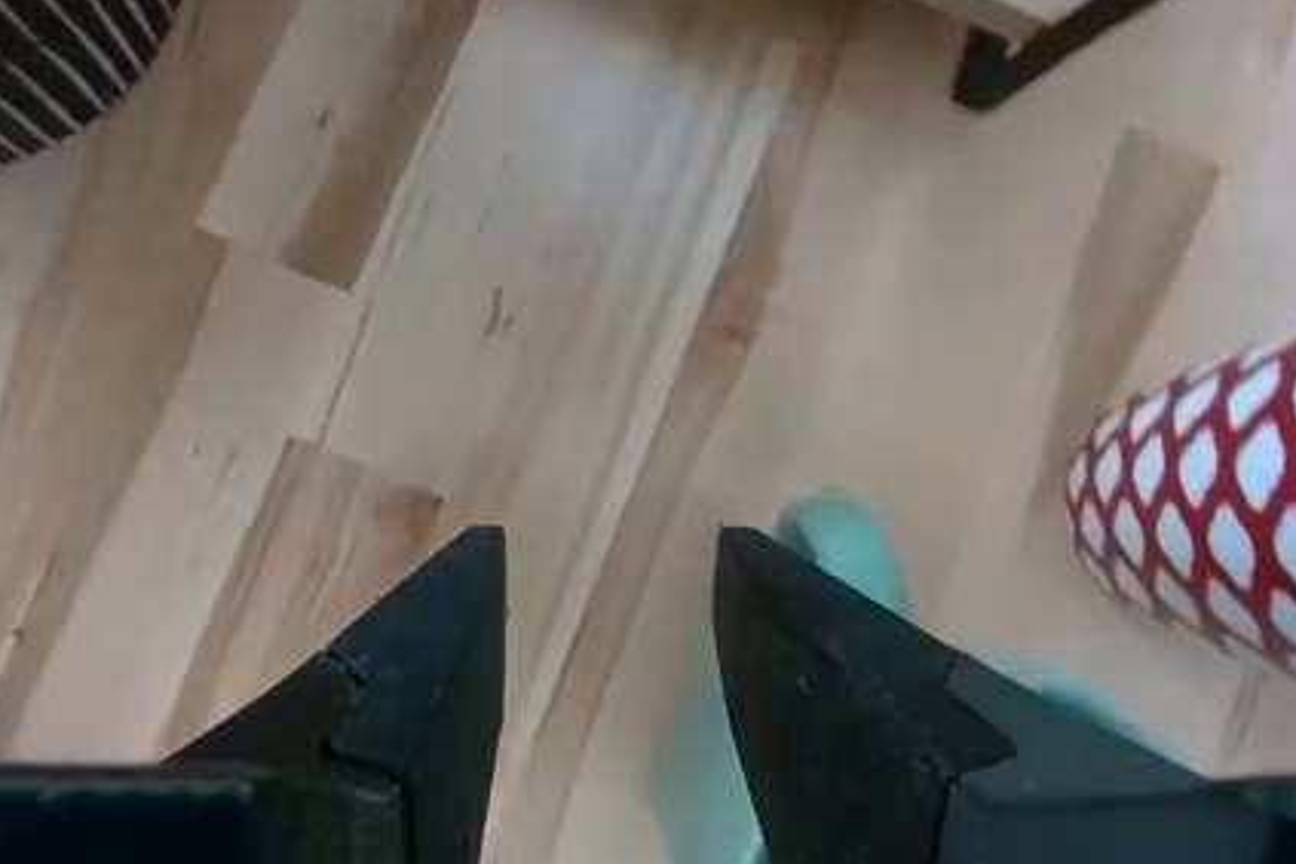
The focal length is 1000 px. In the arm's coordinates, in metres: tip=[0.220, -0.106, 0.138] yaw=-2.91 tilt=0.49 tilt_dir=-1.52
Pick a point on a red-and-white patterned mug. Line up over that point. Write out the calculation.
Red-and-white patterned mug: at (1285, 488)
Spot straight below the gripper: (519, 549)
Offset right in the image ≈ 0.138 m
Offset up in the image ≈ 0.013 m
Image right, in the arm's axes = (cos(yaw), sin(yaw)) = (cos(-2.91), sin(-2.91)) = (-0.973, -0.230)
Image up, in the arm's axes = (-sin(yaw), cos(yaw)) = (0.230, -0.973)
Move = offset right * image right + offset up * image up = 0.138 * (-0.973, -0.230) + 0.013 * (0.230, -0.973) = (-0.131, -0.044) m
Goal = tip + move = (0.220, -0.106) + (-0.131, -0.044) = (0.089, -0.150) m
Distance to move = sqrt((-0.131)^2 + (-0.044)^2) = 0.138 m
Lined up already (within 0.02 m)? 0.138 >= 0.02, so no
